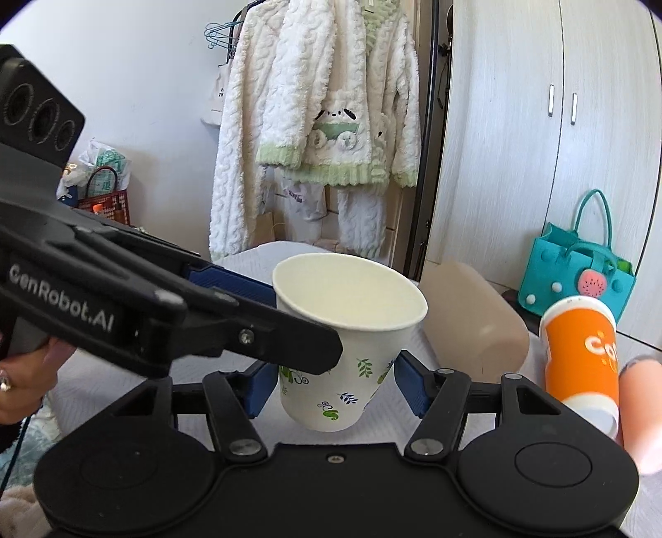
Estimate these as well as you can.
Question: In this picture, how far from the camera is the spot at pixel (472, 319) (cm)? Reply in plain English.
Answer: I'd estimate 21.2 cm.

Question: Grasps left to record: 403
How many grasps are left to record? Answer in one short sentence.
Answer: There are 403 grasps left to record.

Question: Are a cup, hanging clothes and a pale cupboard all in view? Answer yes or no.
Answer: Yes

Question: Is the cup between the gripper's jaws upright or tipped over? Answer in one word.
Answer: Upright

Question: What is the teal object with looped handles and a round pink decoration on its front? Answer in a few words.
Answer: A teal handbag

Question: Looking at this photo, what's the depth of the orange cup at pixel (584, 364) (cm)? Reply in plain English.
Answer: Around 16.9 cm.

